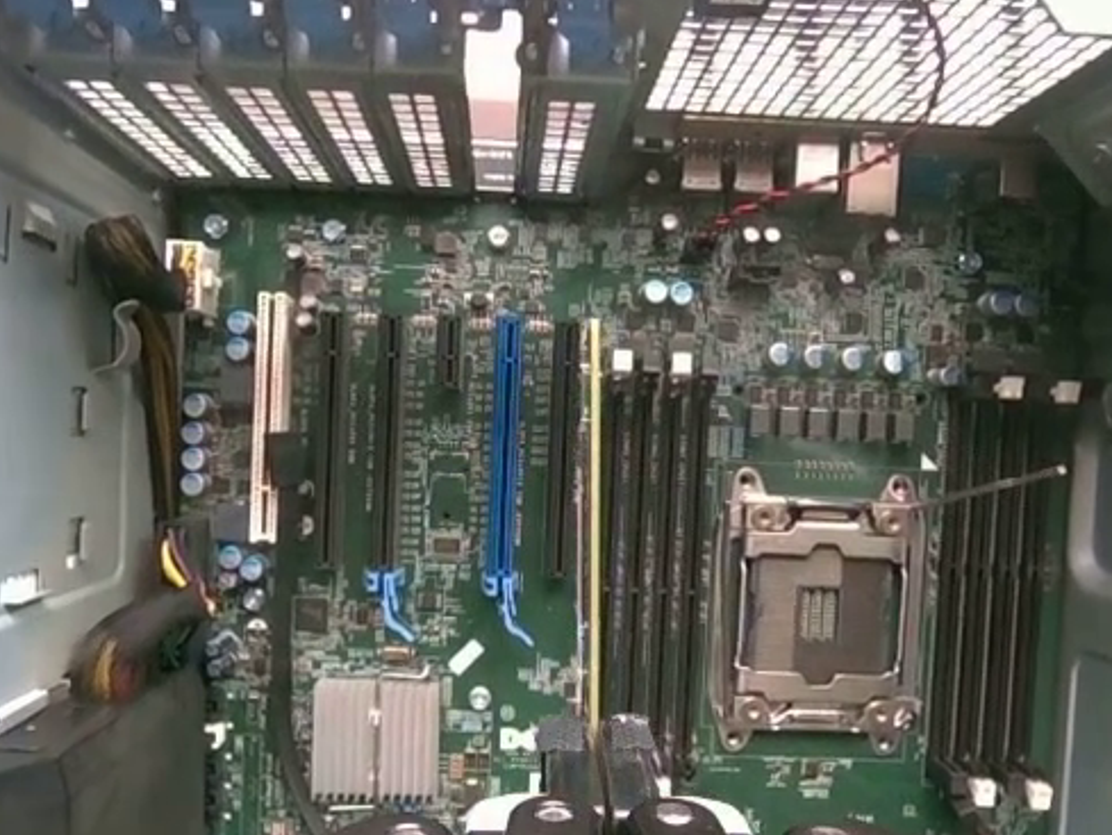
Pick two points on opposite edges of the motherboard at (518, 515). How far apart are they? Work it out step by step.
Actual size: about 31.8 cm
Opposite edges: (193, 515), (1060, 517)
Size in pixels = sqrt((1060 - 193)^2 + (517 - 515)^2) = 867 px
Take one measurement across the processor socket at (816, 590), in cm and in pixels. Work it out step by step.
Actual size: about 8.4 cm
Opposite edges: (812, 732), (820, 502)
Size in pixels = sqrt((820 - 812)^2 + (732 - 502)^2) = 230 px
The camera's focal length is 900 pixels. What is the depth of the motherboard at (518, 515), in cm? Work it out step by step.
Depth = focal length * actual size / size in pixels = 900 * 31.8 / 867 = 33.0 cm
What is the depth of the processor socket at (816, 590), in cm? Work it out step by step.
Depth = focal length * actual size / size in pixels = 900 * 8.4 / 230 = 32.9 cm
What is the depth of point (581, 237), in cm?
32.3
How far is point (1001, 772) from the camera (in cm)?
31.9
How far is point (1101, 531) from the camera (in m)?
0.32
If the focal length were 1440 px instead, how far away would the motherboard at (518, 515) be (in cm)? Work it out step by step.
Depth = focal length * actual size / size in pixels = 1440 * 31.8 / 867 = 52.8 cm
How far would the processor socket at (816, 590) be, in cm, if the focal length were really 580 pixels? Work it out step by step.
Depth = focal length * actual size / size in pixels = 580 * 8.4 / 230 = 21.2 cm
